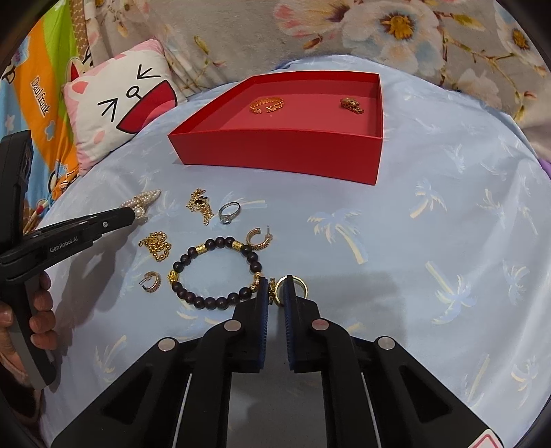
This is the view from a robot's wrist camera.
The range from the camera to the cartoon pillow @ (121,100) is 0.361 metres.
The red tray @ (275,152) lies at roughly 0.188 metres from the camera.
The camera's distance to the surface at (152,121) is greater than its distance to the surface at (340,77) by 0.156 metres.
